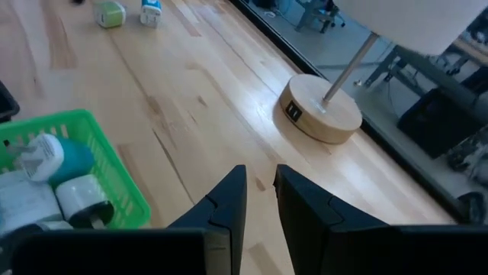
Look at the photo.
Should the camera swing left or right to bring the white cylinder at pixel [422, 24] toward the centre of the view? -> Right
To blur out the white cylinder at pixel [422, 24] for privacy, which half of the image should I blur, right or left? -> Right
